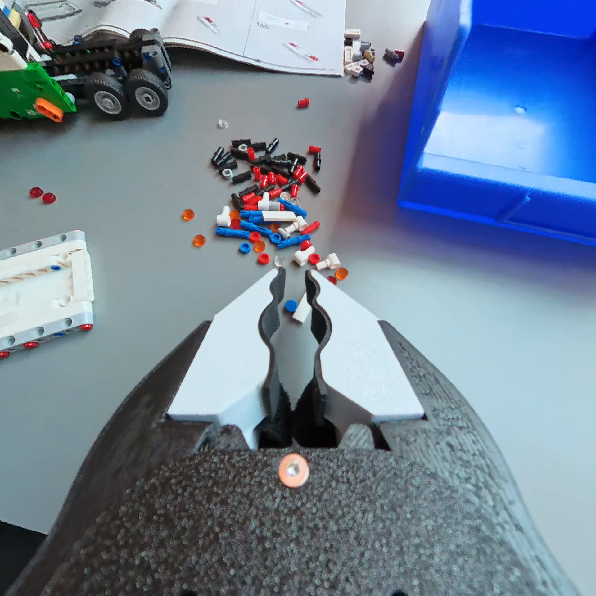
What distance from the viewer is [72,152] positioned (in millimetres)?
209

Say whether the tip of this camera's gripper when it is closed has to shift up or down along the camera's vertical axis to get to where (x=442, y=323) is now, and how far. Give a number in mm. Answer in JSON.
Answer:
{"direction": "down", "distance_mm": 32}

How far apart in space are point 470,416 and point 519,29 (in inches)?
16.72

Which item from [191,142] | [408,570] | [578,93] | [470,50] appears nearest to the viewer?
[408,570]

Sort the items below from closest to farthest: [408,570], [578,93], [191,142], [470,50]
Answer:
[408,570] < [191,142] < [578,93] < [470,50]

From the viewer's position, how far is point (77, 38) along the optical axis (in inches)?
8.64

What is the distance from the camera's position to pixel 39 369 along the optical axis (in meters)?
0.15

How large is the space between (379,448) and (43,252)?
0.758 feet

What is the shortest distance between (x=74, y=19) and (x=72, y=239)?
27.6 centimetres

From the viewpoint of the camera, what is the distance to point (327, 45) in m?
0.26

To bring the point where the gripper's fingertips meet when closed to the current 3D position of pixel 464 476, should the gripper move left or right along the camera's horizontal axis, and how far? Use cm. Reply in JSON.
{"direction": "right", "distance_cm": 3.5}

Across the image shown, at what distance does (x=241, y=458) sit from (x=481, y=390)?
0.16 m

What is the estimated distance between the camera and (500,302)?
16.7 centimetres

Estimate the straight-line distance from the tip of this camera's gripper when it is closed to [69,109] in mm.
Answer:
239

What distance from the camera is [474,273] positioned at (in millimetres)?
174

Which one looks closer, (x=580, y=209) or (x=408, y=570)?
(x=408, y=570)

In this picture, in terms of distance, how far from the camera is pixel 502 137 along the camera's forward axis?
0.22 m

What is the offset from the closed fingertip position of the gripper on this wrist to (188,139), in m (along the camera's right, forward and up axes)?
(-0.093, 0.063, 0.121)

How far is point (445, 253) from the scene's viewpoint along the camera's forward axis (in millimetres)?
179

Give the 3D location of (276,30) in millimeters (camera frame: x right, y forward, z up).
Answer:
(-22, 262, 281)

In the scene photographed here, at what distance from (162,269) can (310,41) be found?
0.28m

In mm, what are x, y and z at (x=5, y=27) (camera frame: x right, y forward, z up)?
(-197, 169, 182)

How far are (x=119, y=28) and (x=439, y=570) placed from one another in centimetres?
39.1

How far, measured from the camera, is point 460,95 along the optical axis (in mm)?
234

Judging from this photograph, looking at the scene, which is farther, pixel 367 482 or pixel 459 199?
pixel 459 199

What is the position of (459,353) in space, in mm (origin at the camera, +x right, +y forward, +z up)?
(100, 155, -34)

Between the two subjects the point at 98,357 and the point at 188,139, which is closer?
the point at 98,357
